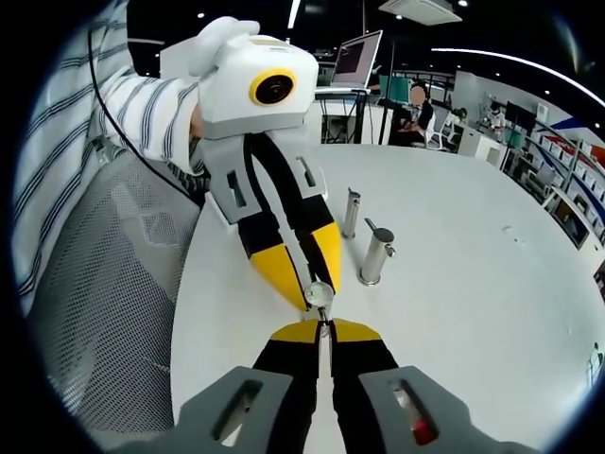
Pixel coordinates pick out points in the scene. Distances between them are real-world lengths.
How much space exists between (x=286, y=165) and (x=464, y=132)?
371.0 cm

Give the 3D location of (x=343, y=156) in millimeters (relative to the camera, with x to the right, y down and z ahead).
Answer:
(72, -194, 490)

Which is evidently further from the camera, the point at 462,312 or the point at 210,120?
the point at 462,312

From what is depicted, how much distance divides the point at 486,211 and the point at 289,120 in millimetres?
467

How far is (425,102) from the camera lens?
5.339 feet

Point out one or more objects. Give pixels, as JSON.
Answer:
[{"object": "laptop", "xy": [354, 59]}]

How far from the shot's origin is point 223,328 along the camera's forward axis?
0.161 metres

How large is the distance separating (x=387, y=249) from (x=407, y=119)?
241.6 cm

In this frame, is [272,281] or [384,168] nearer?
[272,281]

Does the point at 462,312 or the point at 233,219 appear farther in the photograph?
the point at 462,312

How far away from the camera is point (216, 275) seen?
8.19 inches

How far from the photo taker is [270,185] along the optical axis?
1.201 ft

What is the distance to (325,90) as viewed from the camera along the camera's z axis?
0.500 meters

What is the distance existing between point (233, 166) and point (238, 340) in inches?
5.81

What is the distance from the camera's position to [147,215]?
0.207 meters

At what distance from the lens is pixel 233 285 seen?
0.201 metres

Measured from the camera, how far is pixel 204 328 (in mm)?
158

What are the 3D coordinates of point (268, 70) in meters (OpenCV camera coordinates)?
(-0.025, -0.084, 0.077)
